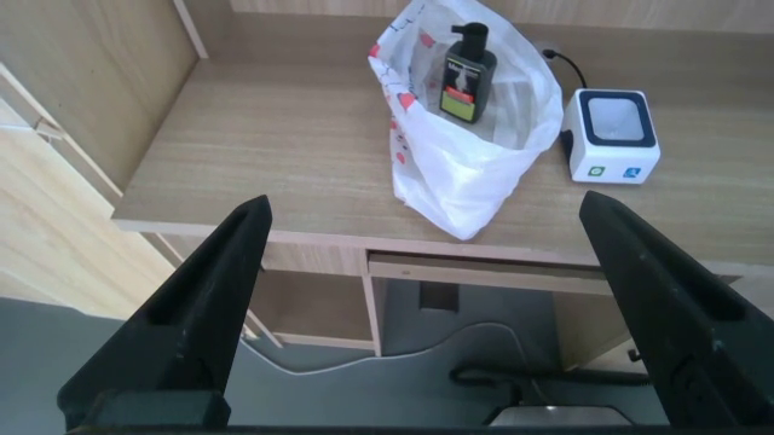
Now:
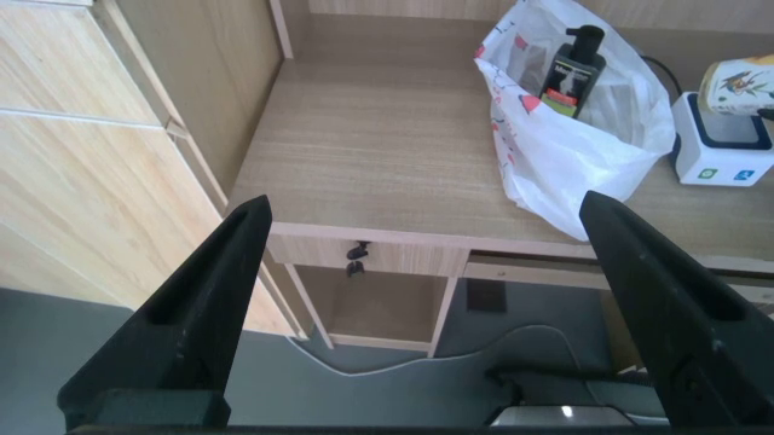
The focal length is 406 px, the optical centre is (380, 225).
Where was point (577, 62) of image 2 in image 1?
[467, 59]
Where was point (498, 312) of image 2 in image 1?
[450, 311]
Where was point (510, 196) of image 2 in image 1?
[397, 195]
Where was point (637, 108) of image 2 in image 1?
[536, 105]
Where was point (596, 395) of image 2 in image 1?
[544, 393]
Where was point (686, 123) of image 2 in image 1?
[576, 121]
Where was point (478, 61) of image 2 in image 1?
[371, 59]
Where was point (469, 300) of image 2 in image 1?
[421, 300]
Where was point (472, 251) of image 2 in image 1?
[368, 251]
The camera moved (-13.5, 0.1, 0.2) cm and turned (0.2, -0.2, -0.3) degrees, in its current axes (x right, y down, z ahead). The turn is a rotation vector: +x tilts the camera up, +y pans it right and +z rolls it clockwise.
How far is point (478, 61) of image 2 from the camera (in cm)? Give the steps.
In image 1: (371, 59)
Lens distortion: small
Corrected for the turn = (371, 59) rotated by (-0.2, 0.2, 0.3) degrees = (373, 61)
Shift in x = 373 − 478 = -105 px
Pixels from centre = 373 − 380 = -7 px
Depth = (focal length × move right − pixels from centre × move ahead) ÷ shift = (406 × (-13.5) − (-7) × 0.2) ÷ (-105) = (-5481 − (-1.4)) ÷ (-105) = -5479.6 ÷ (-105) = 52.2 cm
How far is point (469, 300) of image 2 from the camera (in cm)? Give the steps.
In image 1: (421, 300)
Lens distortion: small
Corrected for the turn = (421, 300) rotated by (-0.2, 0.2, 0.3) degrees = (422, 302)
Shift in x = 422 − 469 = -47 px
Pixels from centre = 422 − 380 = 42 px
Depth = (focal length × move right − pixels from centre × move ahead) ÷ shift = (406 × (-13.5) − 42 × 0.2) ÷ (-47) = (-5481 − 8.4) ÷ (-47) = -5489.4 ÷ (-47) = 116.8 cm
